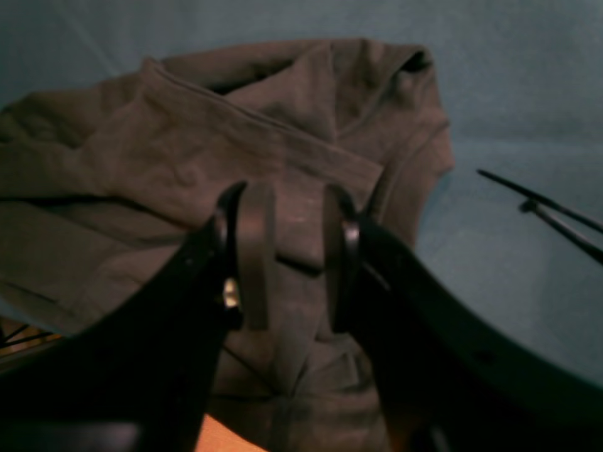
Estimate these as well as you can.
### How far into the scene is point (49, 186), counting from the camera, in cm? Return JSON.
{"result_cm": 24.2}

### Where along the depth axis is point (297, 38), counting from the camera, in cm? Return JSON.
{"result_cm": 20.3}

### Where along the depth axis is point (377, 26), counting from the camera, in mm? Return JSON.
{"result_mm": 189}

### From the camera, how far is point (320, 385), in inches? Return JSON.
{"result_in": 7.1}

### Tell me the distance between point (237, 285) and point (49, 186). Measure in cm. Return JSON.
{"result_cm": 22.7}

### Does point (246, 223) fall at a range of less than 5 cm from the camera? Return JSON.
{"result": false}

